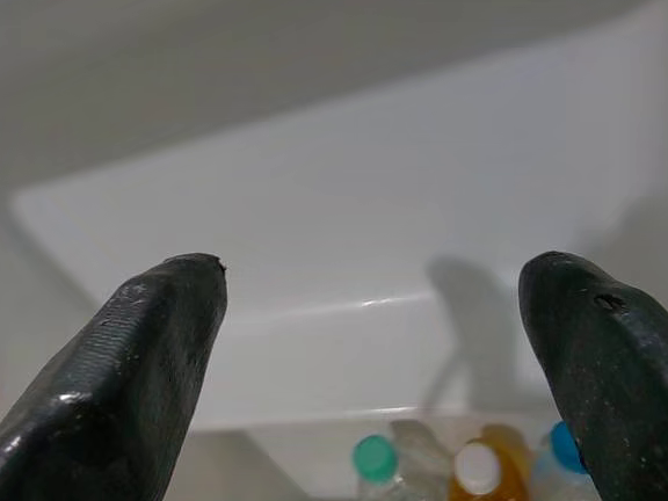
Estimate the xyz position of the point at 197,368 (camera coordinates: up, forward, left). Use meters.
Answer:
(-0.021, 0.087, 0.025)

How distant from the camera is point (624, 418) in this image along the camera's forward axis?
6.6 cm

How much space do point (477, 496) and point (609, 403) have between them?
32.1cm

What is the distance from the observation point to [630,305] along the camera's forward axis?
0.227 feet

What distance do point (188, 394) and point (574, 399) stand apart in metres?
0.07

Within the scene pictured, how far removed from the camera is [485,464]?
327 mm

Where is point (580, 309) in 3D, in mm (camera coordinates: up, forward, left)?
(-10, 76, -40)

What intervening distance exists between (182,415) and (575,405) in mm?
67

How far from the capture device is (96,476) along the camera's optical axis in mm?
58

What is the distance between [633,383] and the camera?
0.06 meters

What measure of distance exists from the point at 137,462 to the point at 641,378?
0.07 m

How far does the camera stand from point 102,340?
2.56 inches

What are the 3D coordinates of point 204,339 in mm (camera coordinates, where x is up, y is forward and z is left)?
(-17, 91, 24)

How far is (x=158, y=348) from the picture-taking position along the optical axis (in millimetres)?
68

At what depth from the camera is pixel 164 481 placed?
0.07 metres

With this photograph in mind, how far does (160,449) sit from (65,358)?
0.063ft

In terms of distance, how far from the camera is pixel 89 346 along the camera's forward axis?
0.06m
